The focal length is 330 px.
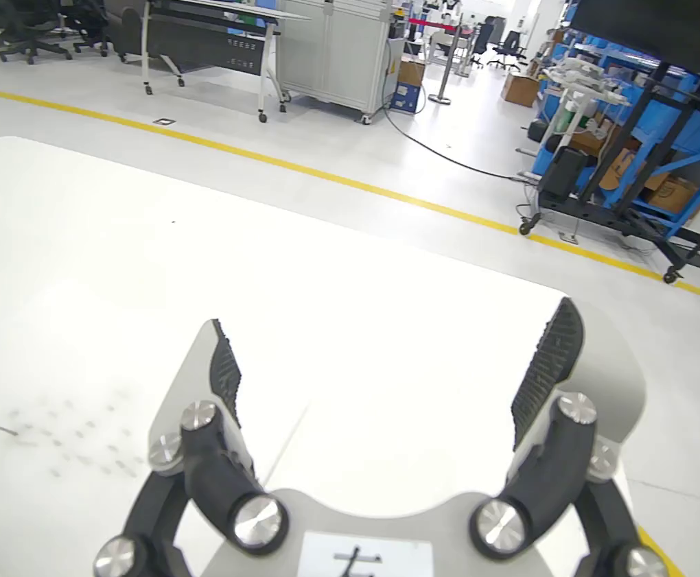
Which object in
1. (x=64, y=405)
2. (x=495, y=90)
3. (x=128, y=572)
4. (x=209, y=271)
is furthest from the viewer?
(x=495, y=90)

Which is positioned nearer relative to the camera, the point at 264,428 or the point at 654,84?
the point at 264,428

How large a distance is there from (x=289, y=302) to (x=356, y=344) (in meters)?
0.093

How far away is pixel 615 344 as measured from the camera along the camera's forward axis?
0.259 ft

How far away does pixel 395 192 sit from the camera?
2206 millimetres

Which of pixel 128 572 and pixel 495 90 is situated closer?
pixel 128 572

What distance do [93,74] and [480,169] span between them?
3.681 m

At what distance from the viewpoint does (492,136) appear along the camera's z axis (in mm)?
3382

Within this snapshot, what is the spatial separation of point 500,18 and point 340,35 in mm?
4328

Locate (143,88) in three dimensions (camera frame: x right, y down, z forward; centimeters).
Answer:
(-182.8, -179.0, 293.2)

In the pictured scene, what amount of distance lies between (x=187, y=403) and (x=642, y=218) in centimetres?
264.7

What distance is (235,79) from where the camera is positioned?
3.470 metres

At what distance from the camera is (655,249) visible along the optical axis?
205.9 centimetres

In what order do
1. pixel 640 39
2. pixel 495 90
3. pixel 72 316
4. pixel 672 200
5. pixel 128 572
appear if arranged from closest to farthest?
pixel 128 572 → pixel 72 316 → pixel 640 39 → pixel 672 200 → pixel 495 90

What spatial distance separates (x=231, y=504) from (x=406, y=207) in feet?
6.950

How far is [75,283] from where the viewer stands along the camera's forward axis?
1.175 feet

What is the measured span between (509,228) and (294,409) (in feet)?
6.963

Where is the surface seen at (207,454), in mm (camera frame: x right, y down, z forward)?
(-32, 37, 74)

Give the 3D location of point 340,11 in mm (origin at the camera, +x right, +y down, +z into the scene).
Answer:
(-75, -2266, 2652)

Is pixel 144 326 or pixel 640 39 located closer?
pixel 144 326

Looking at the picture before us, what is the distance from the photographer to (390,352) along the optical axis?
1.150ft

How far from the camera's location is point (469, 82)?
5118 millimetres

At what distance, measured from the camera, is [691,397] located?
1.171 m
